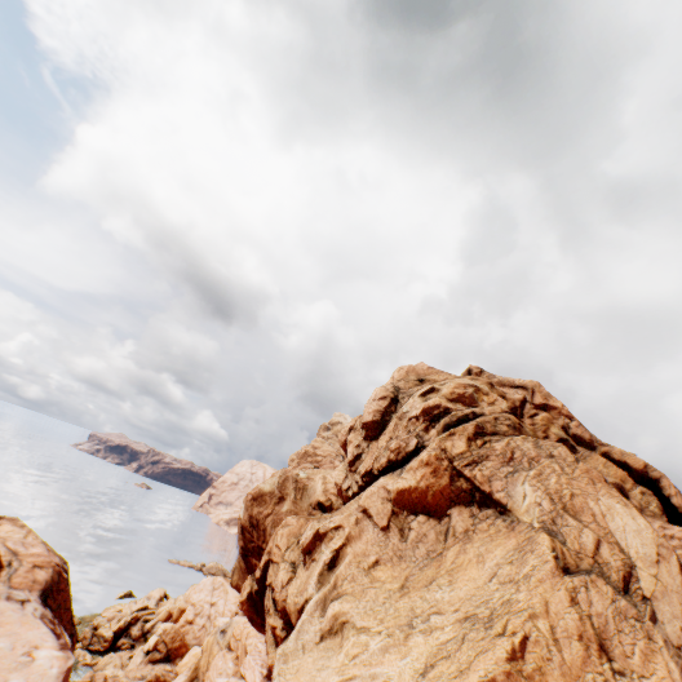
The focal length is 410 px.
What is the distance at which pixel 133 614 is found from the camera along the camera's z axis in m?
46.9

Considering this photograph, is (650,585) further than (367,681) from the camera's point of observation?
Yes

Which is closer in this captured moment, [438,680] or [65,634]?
[438,680]

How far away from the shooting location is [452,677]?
14841mm

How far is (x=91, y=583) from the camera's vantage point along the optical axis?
62.1 meters

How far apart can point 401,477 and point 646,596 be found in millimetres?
13128

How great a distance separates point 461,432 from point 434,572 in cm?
850

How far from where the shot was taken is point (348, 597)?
19144 mm

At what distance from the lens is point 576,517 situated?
72.2ft

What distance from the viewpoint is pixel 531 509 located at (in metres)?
22.1

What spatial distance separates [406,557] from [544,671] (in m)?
7.53

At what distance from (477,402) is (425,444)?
5.58m

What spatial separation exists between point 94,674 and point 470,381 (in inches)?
1732

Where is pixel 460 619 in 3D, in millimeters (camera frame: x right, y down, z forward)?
(5269, 12402, 17309)

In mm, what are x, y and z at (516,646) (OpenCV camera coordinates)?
(7038, 12402, 15726)

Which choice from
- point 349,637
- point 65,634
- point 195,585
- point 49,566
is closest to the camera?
point 349,637

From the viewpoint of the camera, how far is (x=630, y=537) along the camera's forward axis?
71.6ft

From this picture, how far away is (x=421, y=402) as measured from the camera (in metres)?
28.1

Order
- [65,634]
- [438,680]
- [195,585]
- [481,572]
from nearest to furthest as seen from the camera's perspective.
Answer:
[438,680] → [481,572] → [65,634] → [195,585]

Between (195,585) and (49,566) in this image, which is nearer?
(49,566)

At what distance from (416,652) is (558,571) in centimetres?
769

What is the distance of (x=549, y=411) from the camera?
1261 inches

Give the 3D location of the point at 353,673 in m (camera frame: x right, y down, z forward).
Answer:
(0.51, 13.75, 15.89)
